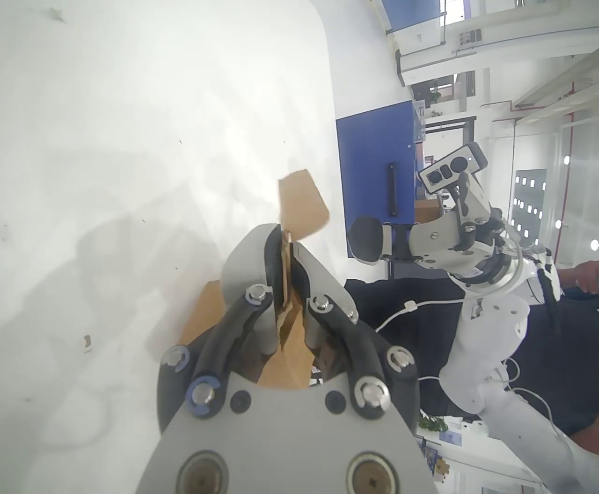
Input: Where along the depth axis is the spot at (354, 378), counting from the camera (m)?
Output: Maybe 0.063m.
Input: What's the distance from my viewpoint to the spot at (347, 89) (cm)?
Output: That's 248.5cm.
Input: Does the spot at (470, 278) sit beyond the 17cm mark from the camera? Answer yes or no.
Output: yes
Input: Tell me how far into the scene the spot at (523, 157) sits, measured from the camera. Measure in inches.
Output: Maybe 192.8in.
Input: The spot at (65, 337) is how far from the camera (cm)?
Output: That's 13.1cm.
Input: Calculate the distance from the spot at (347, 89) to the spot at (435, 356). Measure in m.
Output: 2.834m or so.
